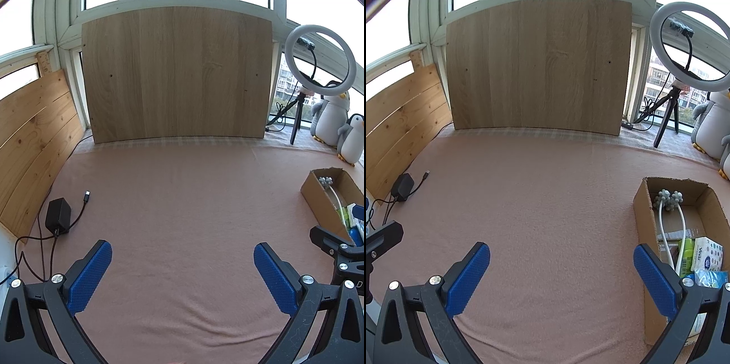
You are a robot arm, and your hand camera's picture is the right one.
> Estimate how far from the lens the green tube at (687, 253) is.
183 mm.
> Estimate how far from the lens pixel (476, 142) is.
427 mm.
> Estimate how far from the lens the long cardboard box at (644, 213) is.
223 mm.
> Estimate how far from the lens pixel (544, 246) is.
233 mm.
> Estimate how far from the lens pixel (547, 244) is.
235 mm.
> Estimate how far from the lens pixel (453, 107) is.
419 mm.
